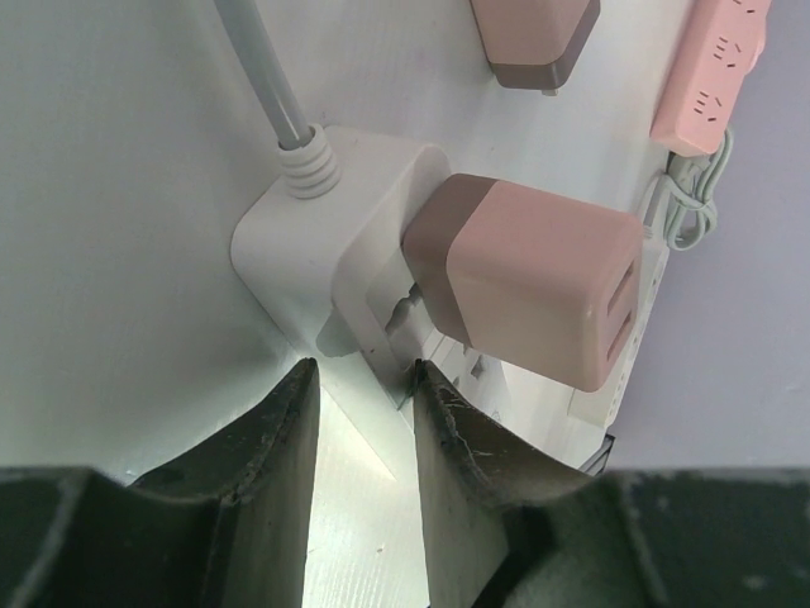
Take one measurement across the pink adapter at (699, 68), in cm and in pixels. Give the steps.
Real span ~ 5.1 cm
Edges: (675, 60), (741, 83)
Span in the image = sqrt((741 - 675)**2 + (83 - 60)**2) = 70 px
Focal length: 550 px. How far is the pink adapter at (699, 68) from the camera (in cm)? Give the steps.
Depth = focal length * real span / span in the image = 550 * 5.1 / 70 = 40.1 cm
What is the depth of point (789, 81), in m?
0.603
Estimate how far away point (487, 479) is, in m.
0.070
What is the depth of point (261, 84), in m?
0.105
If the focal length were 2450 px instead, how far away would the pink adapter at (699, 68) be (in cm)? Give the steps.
Depth = focal length * real span / span in the image = 2450 * 5.1 / 70 = 178.5 cm
